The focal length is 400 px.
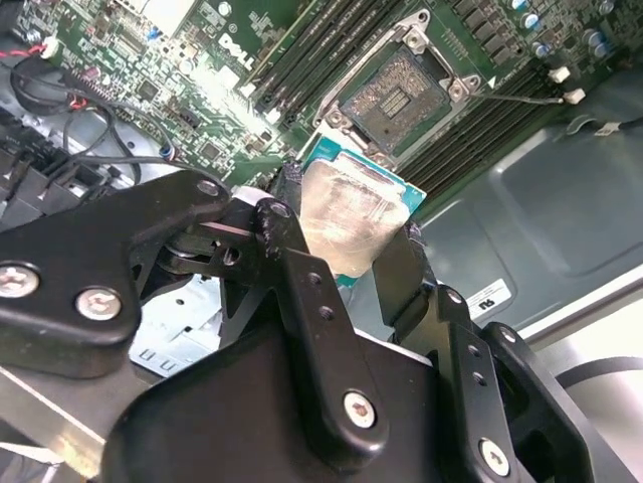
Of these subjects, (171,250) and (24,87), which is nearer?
(171,250)

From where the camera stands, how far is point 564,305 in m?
0.194

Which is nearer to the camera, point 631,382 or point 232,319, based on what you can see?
point 232,319

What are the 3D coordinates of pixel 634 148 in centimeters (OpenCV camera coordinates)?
(18.0, -5.2, 22.5)

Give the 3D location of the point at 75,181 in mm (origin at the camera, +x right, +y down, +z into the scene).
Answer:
(-154, -37, 250)

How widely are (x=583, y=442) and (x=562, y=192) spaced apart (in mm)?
202

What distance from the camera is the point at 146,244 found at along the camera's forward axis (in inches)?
3.16

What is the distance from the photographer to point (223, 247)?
105 mm

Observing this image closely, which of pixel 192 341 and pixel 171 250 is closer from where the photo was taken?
pixel 171 250

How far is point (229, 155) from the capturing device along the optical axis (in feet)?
1.001

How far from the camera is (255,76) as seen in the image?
268mm

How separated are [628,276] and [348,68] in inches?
7.79

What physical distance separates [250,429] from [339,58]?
0.828ft

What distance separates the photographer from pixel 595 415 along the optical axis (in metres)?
0.316

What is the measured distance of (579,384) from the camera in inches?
12.80

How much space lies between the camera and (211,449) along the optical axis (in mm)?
53

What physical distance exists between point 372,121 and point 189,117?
0.433 feet

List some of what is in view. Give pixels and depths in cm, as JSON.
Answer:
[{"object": "socket", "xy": [394, 98], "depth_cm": 27.5}]
